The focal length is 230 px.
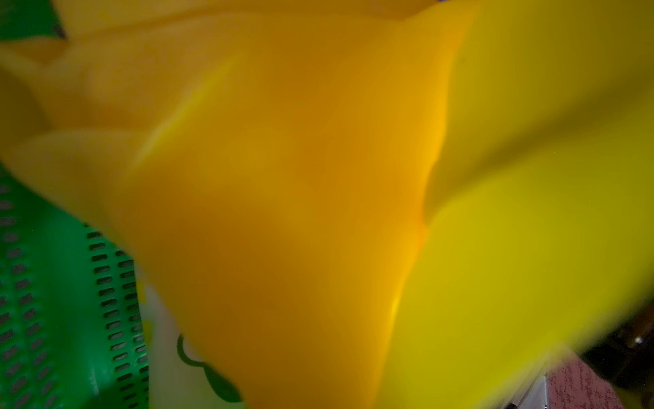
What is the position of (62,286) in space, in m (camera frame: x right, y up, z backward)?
(-0.147, -0.044, -0.128)

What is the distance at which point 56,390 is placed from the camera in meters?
0.12

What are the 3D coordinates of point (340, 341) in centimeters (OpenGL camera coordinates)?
(0.6, -5.3, -9.3)

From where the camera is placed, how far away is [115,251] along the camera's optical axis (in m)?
0.14

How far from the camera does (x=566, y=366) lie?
0.55 metres

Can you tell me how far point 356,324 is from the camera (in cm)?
9.7

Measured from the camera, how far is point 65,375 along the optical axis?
0.13 metres

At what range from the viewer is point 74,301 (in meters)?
0.13

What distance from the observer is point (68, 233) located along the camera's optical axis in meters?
0.13

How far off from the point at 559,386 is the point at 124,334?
35.41 inches

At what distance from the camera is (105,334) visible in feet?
0.46

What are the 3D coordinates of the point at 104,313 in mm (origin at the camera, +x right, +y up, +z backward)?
(-135, -64, -140)

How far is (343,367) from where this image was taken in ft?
0.29
